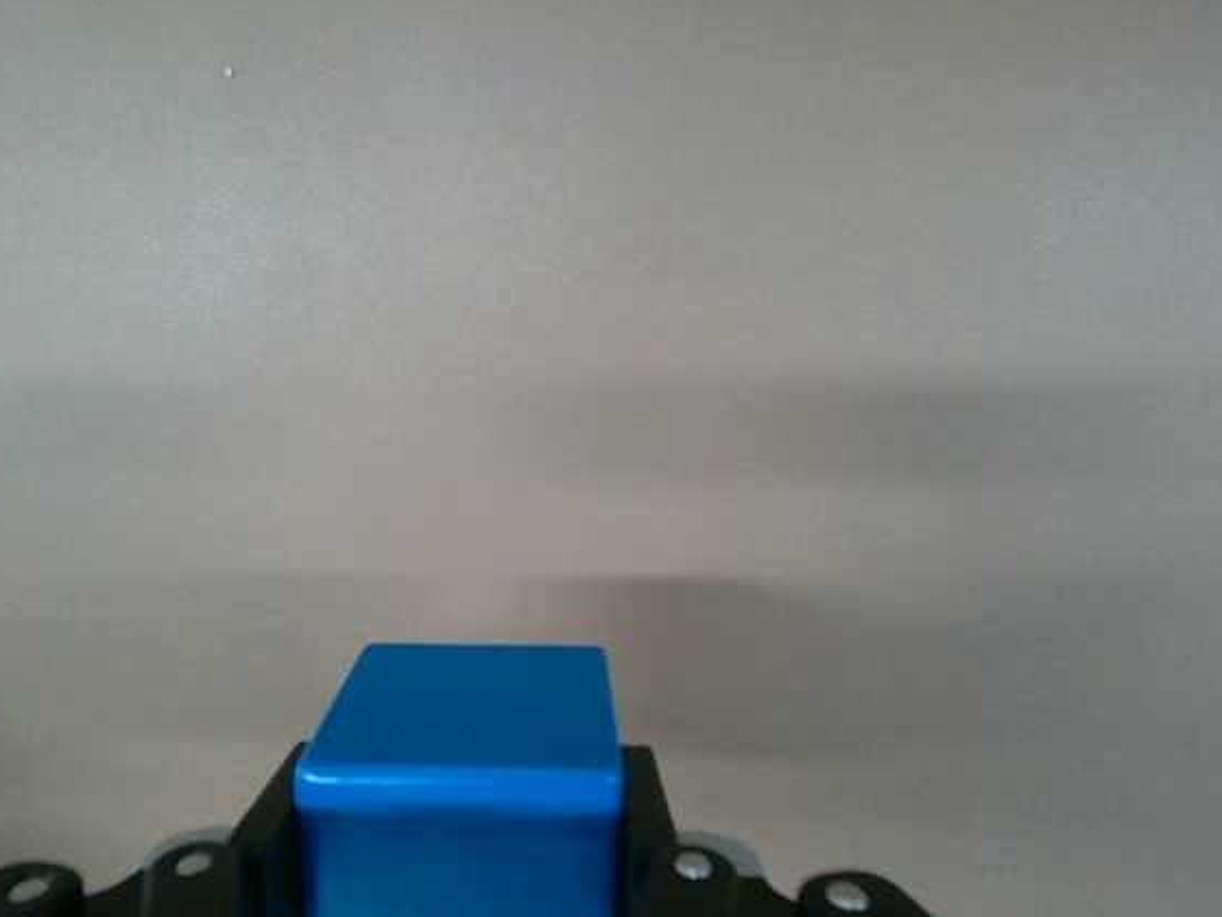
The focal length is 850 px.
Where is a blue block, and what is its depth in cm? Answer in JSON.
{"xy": [457, 776], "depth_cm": 12.5}
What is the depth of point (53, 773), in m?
0.293
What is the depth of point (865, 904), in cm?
10.3
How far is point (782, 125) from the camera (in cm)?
23.2
